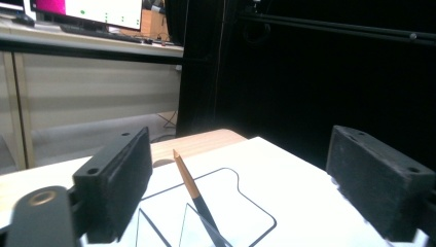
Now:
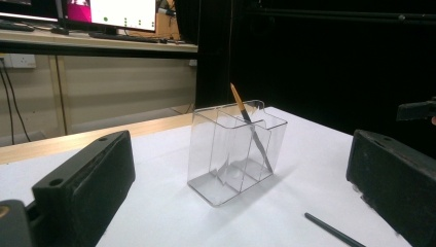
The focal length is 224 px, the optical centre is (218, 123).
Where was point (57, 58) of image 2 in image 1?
[13, 52]
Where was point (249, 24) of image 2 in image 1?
[242, 30]
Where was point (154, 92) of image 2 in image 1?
[134, 96]
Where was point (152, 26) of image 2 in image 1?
[137, 24]
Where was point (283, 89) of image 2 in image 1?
[275, 104]
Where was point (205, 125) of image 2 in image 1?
out of view
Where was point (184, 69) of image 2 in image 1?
[170, 73]
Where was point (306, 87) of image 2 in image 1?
[301, 105]
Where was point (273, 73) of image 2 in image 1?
[264, 86]
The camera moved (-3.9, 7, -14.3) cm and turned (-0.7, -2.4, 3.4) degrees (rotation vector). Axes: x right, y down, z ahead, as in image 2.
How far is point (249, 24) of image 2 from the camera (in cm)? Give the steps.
Match in image 1: (242, 30)
Lens distortion: small
Without the rotation = (242, 30) rotated by (0.7, 2.4, -3.4) degrees = (246, 25)
Shift in x = 246 - 249 = -3 px, too small to triangulate
Estimated depth ≈ 145.7 cm
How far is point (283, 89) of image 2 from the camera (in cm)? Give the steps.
Match in image 1: (275, 104)
Lens distortion: small
Without the rotation = (275, 104) rotated by (0.7, 2.4, -3.4) degrees = (284, 97)
Shift in y = 97 - 89 = 8 px, too small to triangulate
Estimated depth ≈ 134.9 cm
